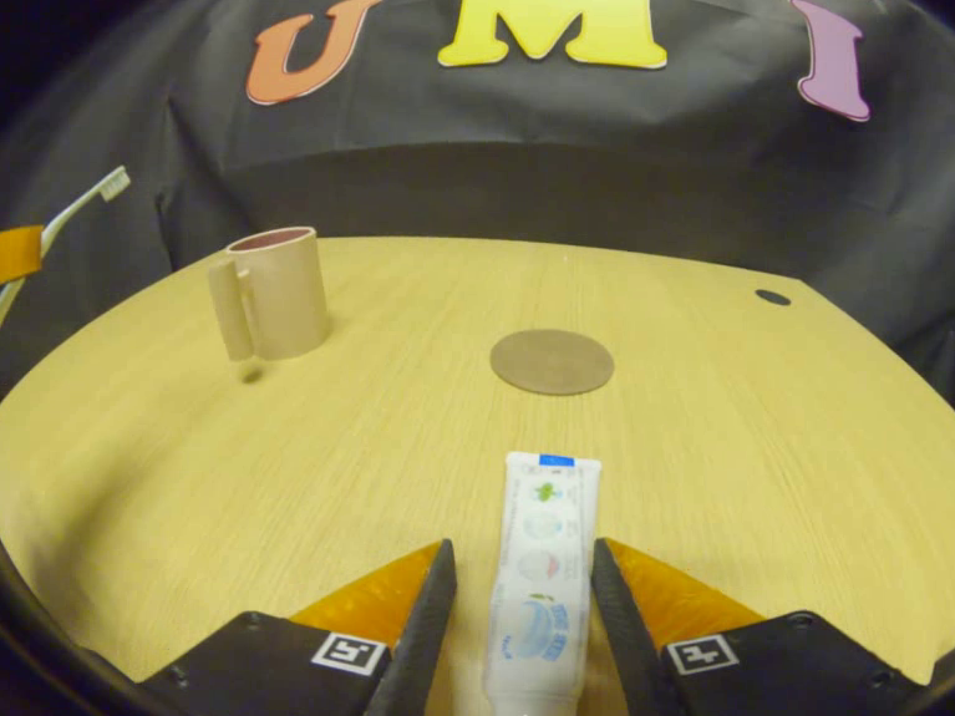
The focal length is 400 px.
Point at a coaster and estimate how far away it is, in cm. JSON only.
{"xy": [552, 360], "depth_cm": 29.3}
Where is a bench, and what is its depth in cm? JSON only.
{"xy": [254, 473], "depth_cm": 17.4}
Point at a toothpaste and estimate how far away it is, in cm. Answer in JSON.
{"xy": [541, 592], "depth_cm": 12.7}
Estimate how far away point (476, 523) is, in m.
0.165
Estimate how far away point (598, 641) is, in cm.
11.2
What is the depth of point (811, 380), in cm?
28.8
